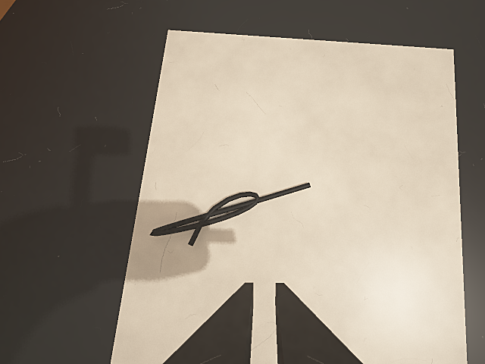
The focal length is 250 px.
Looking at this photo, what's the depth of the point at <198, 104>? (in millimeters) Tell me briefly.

Relative to the camera, the point at <198, 104> sits at a depth of 273 millimeters.

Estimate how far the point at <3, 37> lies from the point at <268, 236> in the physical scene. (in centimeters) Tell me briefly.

Measured in 3D, the distance from the point at <268, 236> to the point at <3, 37> is 37.6 centimeters.

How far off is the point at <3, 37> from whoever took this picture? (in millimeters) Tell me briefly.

Relative to the camera, the point at <3, 37> sits at a depth of 312 millimeters.

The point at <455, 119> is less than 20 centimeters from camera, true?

Nope.

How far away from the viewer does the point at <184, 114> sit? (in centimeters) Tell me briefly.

The point at <184, 114> sits 27.2 centimeters from the camera.

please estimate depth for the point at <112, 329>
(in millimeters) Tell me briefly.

The distance between the lens and the point at <112, 329> is 244 millimeters.

